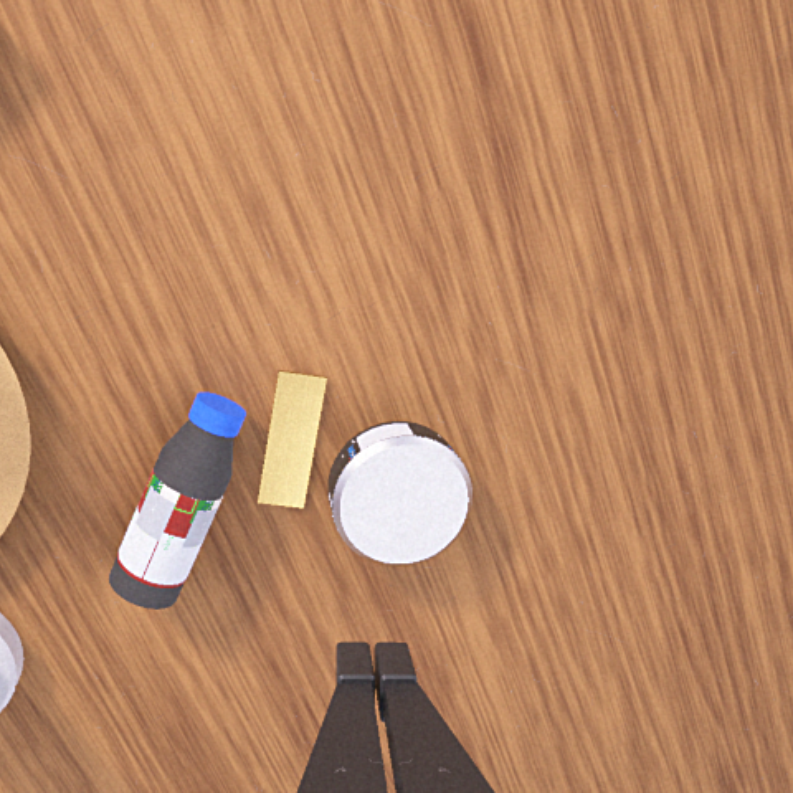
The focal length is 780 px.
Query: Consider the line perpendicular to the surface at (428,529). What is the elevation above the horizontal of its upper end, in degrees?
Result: approx. 90 deg
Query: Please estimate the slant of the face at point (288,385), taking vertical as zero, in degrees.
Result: approx. 90 deg
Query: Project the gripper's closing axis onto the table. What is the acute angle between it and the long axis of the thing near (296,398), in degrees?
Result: approx. 80 deg
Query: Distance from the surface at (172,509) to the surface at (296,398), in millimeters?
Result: approx. 97 millimeters
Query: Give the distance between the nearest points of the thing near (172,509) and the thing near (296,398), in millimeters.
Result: approx. 21 millimeters
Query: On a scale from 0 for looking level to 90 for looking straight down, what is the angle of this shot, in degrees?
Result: approx. 69 deg
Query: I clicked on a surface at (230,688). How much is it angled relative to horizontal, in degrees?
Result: approx. 0 deg
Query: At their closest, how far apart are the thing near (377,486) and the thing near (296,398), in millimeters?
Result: approx. 12 millimeters
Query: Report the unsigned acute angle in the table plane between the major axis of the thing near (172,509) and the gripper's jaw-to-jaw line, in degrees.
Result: approx. 66 deg
